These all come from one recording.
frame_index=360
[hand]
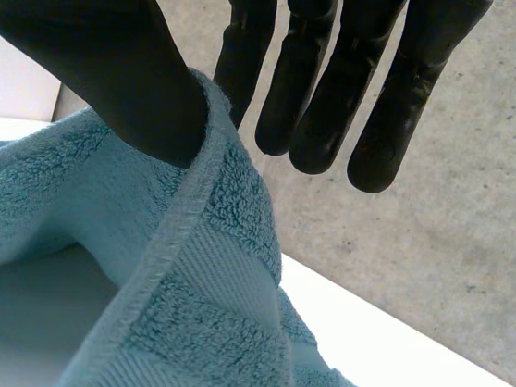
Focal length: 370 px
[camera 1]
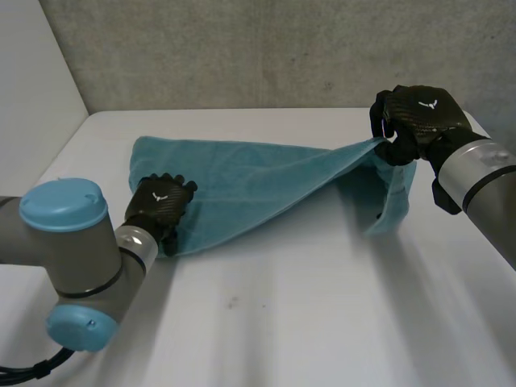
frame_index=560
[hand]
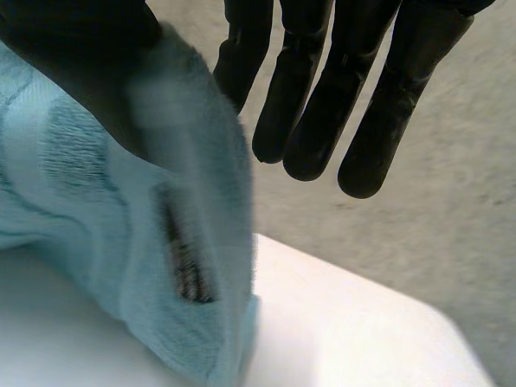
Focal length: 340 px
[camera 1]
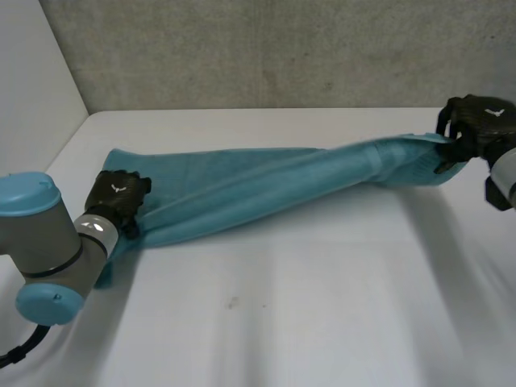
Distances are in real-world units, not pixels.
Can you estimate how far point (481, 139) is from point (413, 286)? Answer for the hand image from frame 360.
Approximately 262 millimeters

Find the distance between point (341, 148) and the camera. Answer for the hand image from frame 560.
Approximately 593 millimeters

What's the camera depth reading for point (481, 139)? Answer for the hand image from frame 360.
Approximately 556 millimeters

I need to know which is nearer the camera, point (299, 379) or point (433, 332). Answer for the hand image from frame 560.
Point (299, 379)

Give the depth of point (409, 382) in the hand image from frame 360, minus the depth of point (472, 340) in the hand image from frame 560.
-113 millimeters

